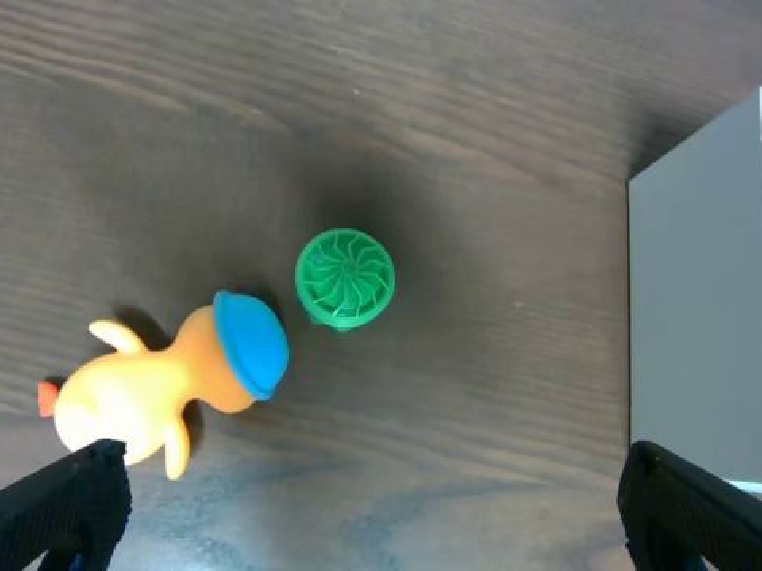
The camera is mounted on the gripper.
The depth of the blue cap is 23.0 centimetres.
The green ribbed disc measures 5.1 centimetres across.
Along the camera's viewing axis, the green ribbed disc is 26.3 centimetres out.
